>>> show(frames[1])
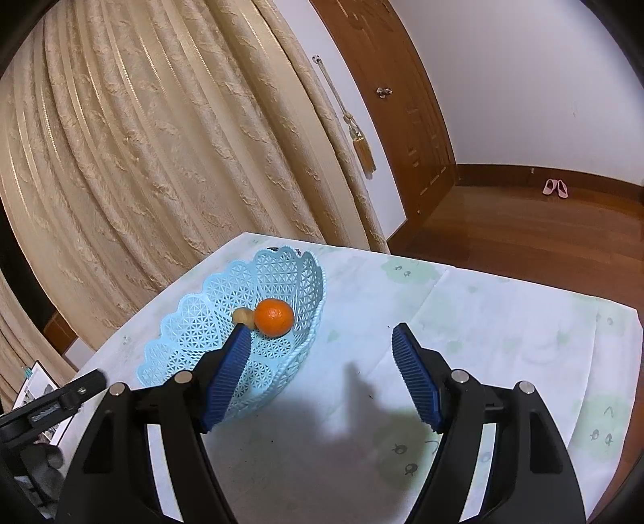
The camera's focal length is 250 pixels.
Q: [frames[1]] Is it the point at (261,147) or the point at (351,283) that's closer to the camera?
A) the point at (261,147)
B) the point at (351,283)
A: B) the point at (351,283)
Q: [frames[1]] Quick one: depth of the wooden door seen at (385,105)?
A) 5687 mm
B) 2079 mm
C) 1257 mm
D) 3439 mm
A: C) 1257 mm
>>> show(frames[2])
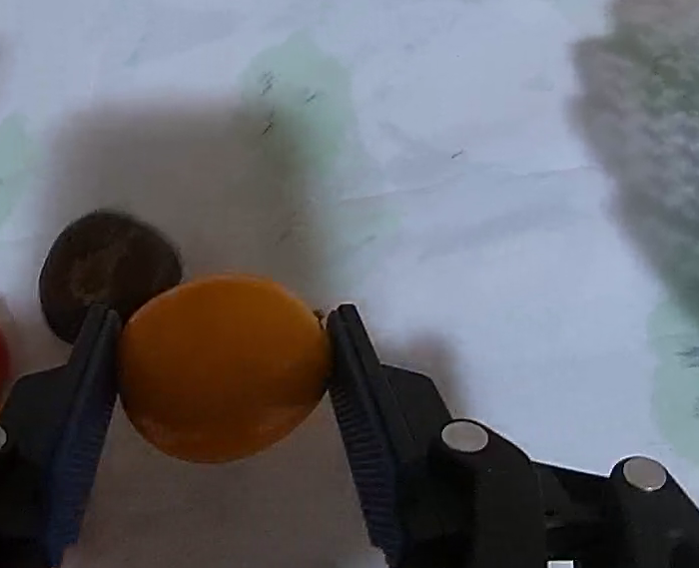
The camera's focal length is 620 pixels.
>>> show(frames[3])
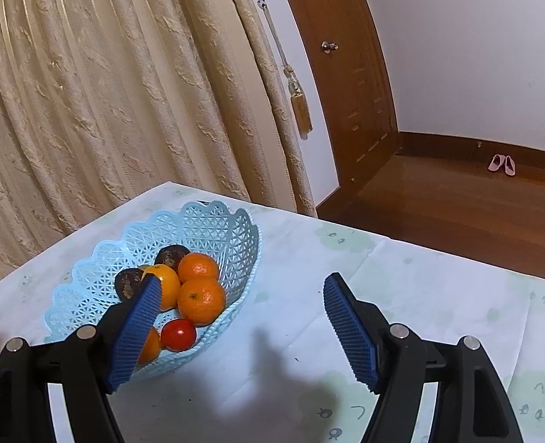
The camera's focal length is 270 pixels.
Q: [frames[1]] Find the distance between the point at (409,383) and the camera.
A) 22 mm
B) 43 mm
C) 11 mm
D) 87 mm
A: D) 87 mm
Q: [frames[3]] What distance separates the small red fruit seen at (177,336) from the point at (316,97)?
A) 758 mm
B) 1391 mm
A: B) 1391 mm
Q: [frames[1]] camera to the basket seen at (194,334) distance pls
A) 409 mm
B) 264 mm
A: B) 264 mm
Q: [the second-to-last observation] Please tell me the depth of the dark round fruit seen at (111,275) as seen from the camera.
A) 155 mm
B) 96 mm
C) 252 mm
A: A) 155 mm
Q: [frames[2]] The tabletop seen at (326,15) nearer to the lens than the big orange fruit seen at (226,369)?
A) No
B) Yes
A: A) No
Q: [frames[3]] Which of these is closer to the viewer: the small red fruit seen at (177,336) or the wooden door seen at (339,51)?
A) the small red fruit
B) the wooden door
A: A) the small red fruit
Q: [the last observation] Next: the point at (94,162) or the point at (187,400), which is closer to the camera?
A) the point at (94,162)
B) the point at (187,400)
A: B) the point at (187,400)
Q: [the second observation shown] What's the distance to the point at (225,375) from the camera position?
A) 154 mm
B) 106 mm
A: B) 106 mm
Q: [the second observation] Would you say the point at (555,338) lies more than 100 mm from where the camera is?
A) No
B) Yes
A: B) Yes
